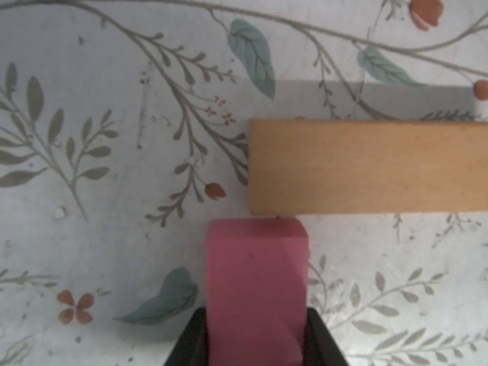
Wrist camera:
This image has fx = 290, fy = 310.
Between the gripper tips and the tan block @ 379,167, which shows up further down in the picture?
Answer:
the gripper tips
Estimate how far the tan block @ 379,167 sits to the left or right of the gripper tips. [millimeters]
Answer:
34 to the right
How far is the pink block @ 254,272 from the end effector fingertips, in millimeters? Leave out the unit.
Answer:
27
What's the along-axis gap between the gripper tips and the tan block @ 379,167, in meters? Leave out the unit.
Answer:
0.008
